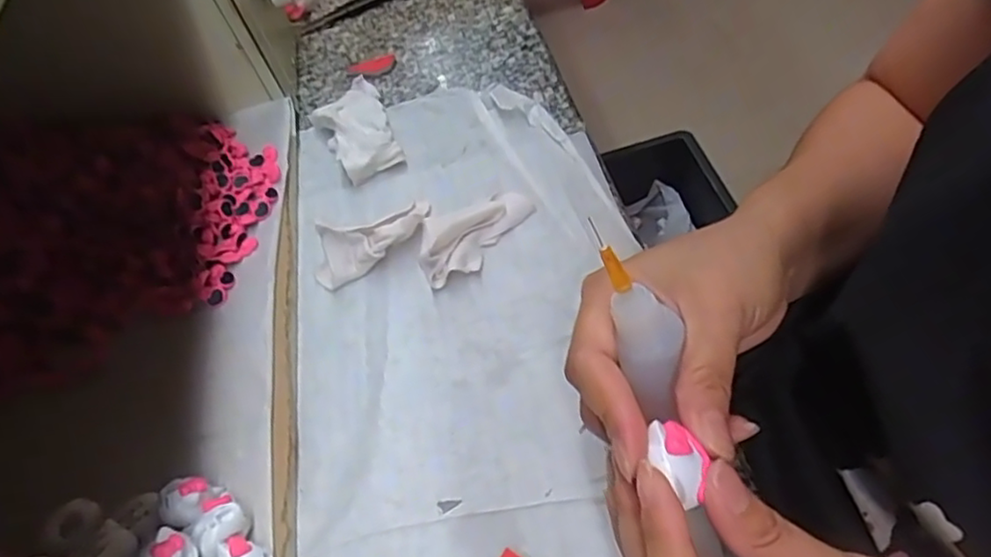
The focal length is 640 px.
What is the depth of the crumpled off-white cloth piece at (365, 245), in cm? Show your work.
Edges: (317, 231), (429, 208)
True span ≈ 6.9 cm
Apparent span = √((429 − 317)² + (231 − 208)²) = 114 px
Depth = focal length × true span ÷ apparent span = 640 × 6.9 ÷ 114 = 38.7 cm
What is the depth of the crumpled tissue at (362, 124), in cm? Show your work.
Edges: (352, 82), (404, 160)
True span ≈ 6.6 cm
Apparent span = √((404 − 352)² + (160 − 82)²) = 94 px
Depth = focal length × true span ÷ apparent span = 640 × 6.6 ÷ 94 = 44.9 cm
